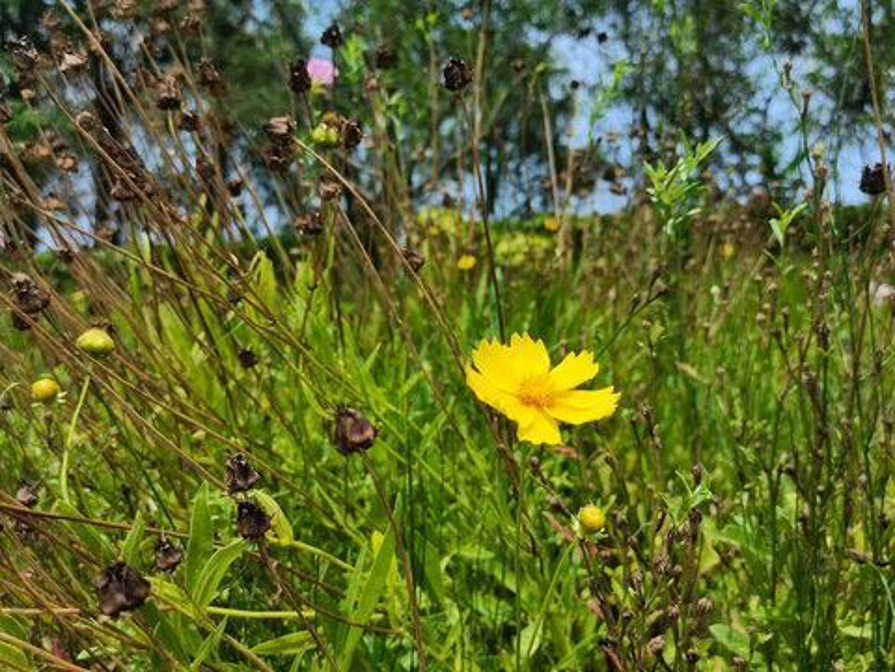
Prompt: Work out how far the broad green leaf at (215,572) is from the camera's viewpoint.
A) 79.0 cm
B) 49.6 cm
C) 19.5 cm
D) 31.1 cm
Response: D

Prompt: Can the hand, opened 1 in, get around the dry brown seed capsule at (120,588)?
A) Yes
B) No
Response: A

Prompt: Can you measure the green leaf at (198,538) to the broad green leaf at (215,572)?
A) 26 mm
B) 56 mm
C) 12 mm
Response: C

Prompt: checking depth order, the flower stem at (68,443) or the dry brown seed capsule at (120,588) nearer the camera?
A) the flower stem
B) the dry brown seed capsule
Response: B

